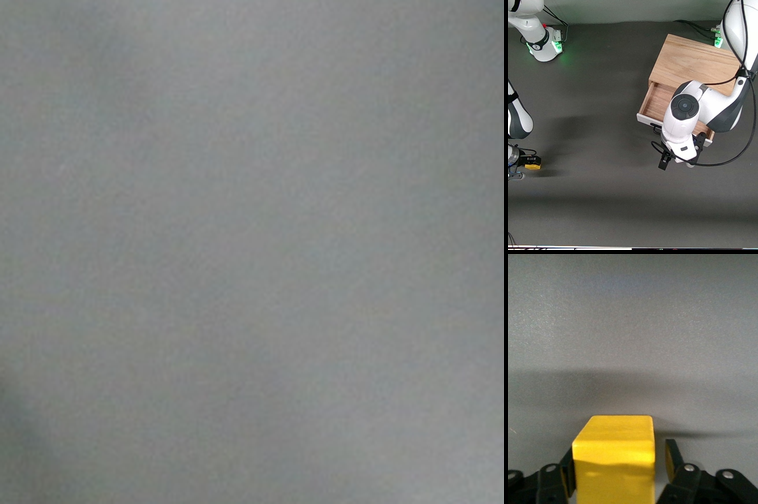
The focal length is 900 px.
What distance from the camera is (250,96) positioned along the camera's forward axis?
0.34 meters

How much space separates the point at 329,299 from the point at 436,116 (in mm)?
82

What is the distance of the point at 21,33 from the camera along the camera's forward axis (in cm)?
33.3

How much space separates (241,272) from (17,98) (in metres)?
0.10

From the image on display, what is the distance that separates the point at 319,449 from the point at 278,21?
16.7cm

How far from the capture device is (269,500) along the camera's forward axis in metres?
0.36

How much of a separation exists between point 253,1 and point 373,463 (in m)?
0.19

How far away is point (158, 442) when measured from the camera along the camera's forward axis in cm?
35.7

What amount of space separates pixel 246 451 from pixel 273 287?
0.07 meters

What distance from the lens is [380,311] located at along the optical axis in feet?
1.15

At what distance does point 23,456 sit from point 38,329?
0.05m

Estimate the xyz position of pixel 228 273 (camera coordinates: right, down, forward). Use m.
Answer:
(-0.008, 0.008, 0.348)

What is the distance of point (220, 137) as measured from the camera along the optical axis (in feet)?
1.12

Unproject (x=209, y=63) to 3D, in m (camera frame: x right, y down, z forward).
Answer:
(-0.015, -0.070, 0.336)

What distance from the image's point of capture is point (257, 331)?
1.152ft

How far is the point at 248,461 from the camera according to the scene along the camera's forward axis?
1.177 ft

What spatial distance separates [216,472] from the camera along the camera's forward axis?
35.9 centimetres

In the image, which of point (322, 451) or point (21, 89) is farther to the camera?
point (322, 451)

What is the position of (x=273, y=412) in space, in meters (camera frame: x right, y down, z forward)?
(0.009, 0.063, 0.356)
